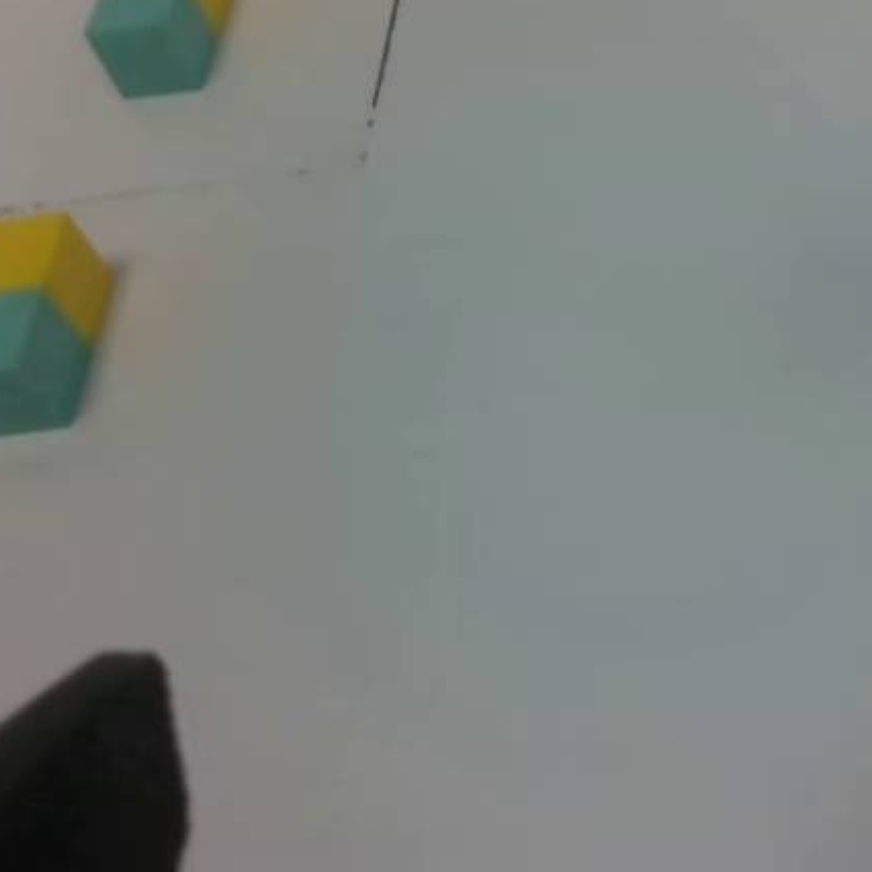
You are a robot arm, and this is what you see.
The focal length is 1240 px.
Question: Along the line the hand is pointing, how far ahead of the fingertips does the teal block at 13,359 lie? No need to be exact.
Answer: 33 cm

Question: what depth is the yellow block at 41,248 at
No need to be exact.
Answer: 49 cm

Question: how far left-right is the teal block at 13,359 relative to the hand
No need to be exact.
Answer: left: 21 cm

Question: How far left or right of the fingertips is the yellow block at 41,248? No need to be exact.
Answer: left: 21 cm

